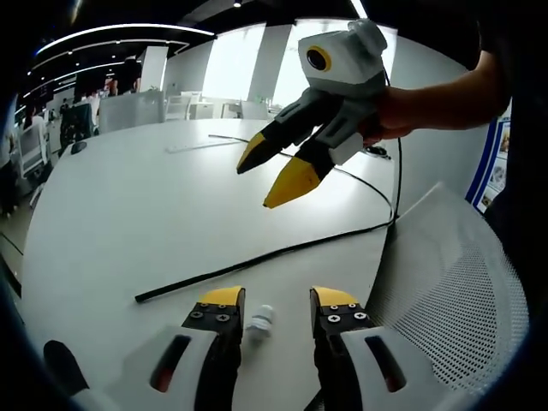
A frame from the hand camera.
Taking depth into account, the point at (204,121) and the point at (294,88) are 241.8 centimeters apart.
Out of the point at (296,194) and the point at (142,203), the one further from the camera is the point at (142,203).
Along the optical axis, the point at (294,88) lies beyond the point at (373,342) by 266.7 centimeters.
